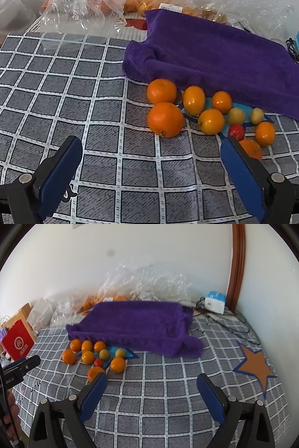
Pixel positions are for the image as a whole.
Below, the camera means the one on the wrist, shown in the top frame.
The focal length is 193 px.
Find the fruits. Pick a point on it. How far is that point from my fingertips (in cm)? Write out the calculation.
Where the fingertips would meet: pixel (151, 136), depth ≈ 13.1 cm
Fruits: pixel (209, 115), depth ≈ 22.8 cm
Ahead = object depth - fingertip depth = 22.8 - 13.1 = 9.7 cm
Right of the fingertips ≈ 7.1 cm
Down from the fingertips ≈ 0.2 cm
Distance = √(ahead² + right² + down²) = √(9.7² + 7.1² + 0.2²) = 12.0 cm
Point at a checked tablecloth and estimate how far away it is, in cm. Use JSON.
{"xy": [62, 94], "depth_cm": 24.5}
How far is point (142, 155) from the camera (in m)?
0.203
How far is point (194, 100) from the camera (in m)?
0.248
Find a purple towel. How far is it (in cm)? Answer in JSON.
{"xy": [217, 59], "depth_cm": 35.9}
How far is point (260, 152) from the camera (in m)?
0.195
